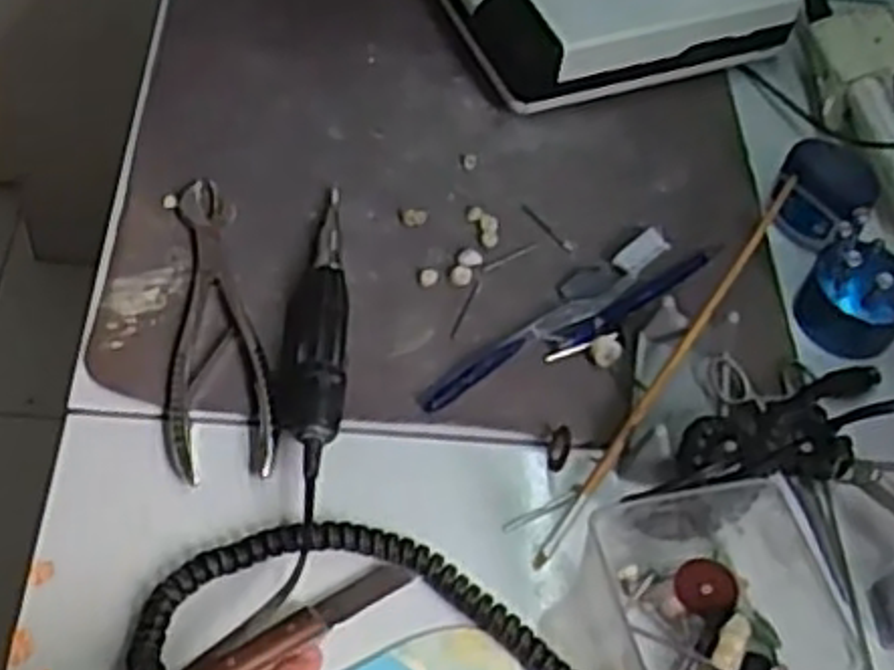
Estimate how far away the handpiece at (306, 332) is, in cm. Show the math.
Opposite edges: (323, 207), (316, 476)
True span across the line of sight ≈ 14.8 cm
Span in pixels = √((323 - 316)² + (476 - 207)²) = 269 px
Focal length ≈ 1160 px
Depth = focal length · true span / span in pixels = 1160 · 14.8 / 269 = 63.8 cm
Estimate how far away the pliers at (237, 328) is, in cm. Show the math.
Opposite edges: (165, 194), (193, 486)
True span across the line of sight ≈ 16.3 cm
Span in pixels = √((193 - 165)² + (486 - 194)²) = 293 px
Depth = focal length · true span / span in pixels = 1160 · 16.3 / 293 = 64.5 cm
